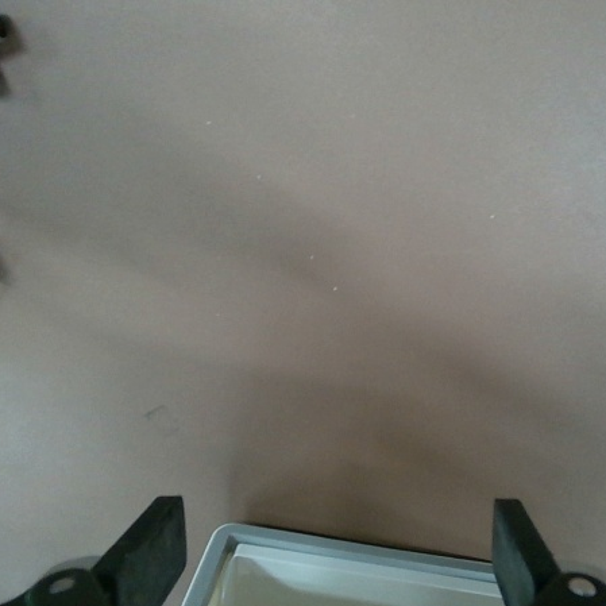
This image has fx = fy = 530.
Q: i need the depth for the drawer at pixel <340, 594>
Use metres. No need to be exact. Return JSON.
A: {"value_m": 0.42}
